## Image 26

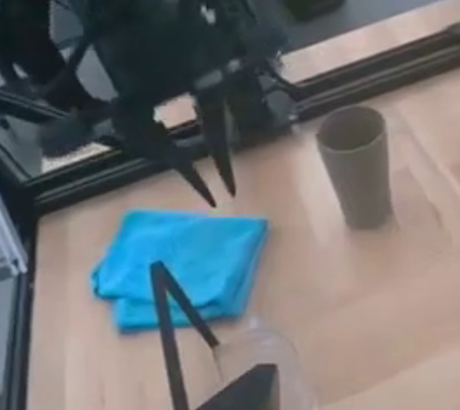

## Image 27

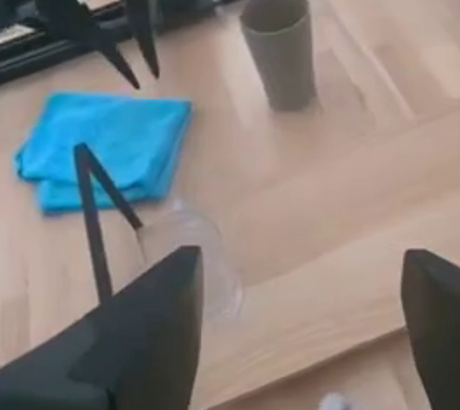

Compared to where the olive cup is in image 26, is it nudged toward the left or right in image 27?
left
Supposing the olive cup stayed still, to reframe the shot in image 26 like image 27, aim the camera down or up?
down
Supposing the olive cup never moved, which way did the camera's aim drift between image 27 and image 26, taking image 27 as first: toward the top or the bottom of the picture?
the top
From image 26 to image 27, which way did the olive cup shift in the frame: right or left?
left
